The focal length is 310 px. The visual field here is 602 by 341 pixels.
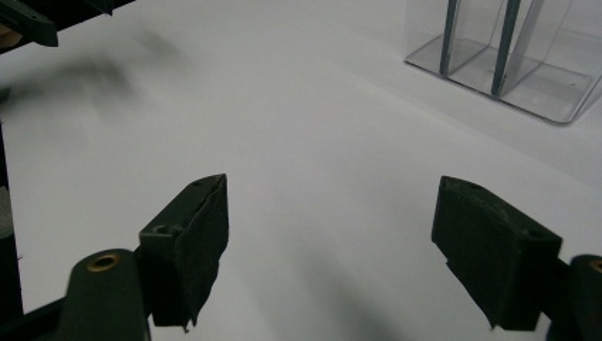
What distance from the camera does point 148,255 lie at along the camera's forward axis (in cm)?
6.5

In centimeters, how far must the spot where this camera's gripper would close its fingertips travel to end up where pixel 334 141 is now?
10.6

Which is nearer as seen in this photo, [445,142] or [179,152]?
[445,142]

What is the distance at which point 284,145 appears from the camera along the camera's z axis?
0.722ft

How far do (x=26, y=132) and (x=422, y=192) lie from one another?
1.198ft

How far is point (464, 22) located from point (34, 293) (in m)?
0.312

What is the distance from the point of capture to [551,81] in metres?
0.207

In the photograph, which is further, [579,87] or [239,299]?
[579,87]

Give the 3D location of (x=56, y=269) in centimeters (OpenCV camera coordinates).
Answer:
(-15.1, 6.1, 18.9)

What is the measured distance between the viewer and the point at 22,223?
22.1cm

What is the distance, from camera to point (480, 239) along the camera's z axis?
7.7 cm

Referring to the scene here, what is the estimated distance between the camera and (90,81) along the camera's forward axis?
34.8cm

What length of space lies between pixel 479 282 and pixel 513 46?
16.8 centimetres

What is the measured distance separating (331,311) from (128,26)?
48.0 cm

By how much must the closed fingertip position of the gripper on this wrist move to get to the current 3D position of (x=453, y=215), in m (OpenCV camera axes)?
(0.035, 0.006, -0.025)

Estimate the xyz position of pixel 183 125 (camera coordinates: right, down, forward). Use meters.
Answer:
(-0.099, -0.038, 0.260)

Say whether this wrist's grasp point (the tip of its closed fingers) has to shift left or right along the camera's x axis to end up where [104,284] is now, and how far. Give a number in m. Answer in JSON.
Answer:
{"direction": "left", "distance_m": 0.045}

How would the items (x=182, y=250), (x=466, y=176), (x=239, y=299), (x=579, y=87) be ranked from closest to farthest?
(x=182, y=250)
(x=239, y=299)
(x=466, y=176)
(x=579, y=87)

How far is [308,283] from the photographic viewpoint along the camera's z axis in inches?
6.04

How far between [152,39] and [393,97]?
0.327 meters

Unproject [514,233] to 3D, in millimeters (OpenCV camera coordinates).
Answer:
(46, 14, 66)

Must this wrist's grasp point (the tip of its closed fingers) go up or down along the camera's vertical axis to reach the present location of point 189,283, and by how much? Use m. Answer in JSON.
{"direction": "down", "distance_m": 0.019}

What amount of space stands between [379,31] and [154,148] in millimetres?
233

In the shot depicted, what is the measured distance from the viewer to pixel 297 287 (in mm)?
153

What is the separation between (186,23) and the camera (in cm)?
40.6

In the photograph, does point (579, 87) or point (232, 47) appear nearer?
point (579, 87)

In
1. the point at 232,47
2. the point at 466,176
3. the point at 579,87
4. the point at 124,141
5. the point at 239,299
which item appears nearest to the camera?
the point at 239,299
